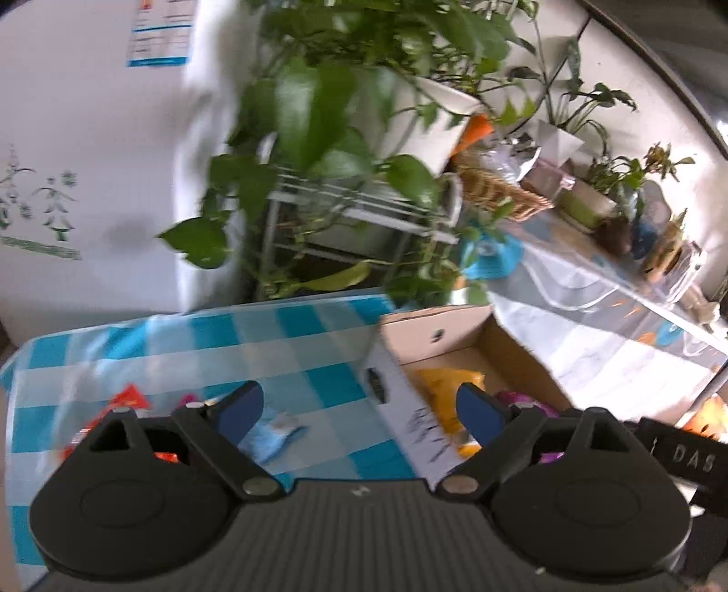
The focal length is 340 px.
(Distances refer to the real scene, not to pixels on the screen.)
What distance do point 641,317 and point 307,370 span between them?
2.190 ft

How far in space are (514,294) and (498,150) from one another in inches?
9.06

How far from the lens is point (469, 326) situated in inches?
16.36

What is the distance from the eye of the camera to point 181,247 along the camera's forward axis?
262mm

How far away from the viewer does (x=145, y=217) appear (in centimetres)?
29.0

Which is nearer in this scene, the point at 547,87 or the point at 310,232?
the point at 310,232

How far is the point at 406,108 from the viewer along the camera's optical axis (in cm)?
26.3

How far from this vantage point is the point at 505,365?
411 millimetres

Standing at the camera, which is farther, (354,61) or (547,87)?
(547,87)

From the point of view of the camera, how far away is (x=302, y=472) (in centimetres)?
26.6

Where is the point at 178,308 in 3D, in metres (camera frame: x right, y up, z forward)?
(-0.220, -0.003, 0.370)

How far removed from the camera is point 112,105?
0.21 m

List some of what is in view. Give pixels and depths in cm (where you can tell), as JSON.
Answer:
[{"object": "orange bag", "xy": [448, 377], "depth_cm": 33.0}, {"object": "blue-and-white checked counter", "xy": [273, 337], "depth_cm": 39.4}, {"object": "pale blue packet", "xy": [273, 436], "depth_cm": 26.4}, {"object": "cardboard box", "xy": [436, 328], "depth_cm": 37.8}, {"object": "wire rack", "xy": [364, 214]}]

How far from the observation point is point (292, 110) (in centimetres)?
20.5

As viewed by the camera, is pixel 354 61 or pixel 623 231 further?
pixel 623 231

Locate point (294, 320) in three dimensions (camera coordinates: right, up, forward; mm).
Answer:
(-85, -19, 428)

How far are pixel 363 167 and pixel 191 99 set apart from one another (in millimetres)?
170

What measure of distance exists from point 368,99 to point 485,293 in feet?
1.15
